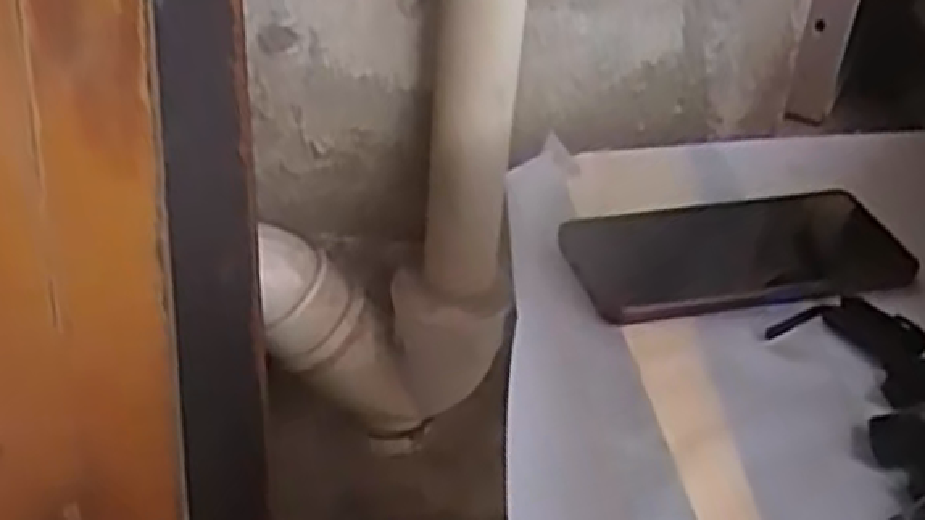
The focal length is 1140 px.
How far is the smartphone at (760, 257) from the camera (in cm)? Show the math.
Opposite edges: (575, 276), (897, 237)
True span parallel to the image plane ≈ 16.1 cm
Span in pixels = √((897 - 575)² + (276 - 237)²) = 324 px
Distance from the camera = focal length × true span / span in pixels = 1140 × 16.1 / 324 = 56.6 cm
